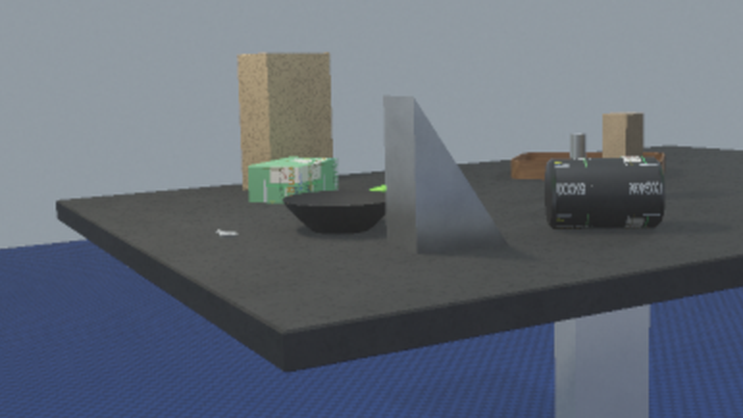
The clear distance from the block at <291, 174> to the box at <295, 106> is 1.4 cm.
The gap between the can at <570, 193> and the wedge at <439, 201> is 7.4 cm.
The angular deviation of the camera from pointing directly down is 81 deg.
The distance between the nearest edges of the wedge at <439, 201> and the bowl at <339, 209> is 2.7 cm.
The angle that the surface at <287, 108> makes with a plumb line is 0 deg.
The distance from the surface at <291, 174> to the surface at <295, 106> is 19.3 cm.
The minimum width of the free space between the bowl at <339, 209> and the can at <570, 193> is 15.7 cm.
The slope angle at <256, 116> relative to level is 90 deg.
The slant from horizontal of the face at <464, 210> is 90 deg.
